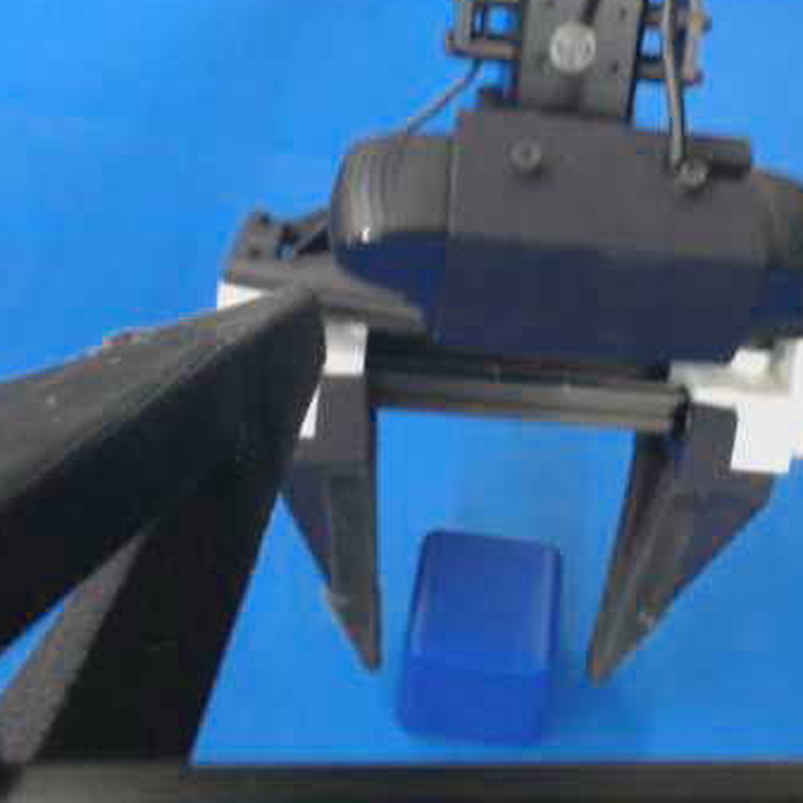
How wide must the gripper open to fit around the block? Maybe 1.5 inches.
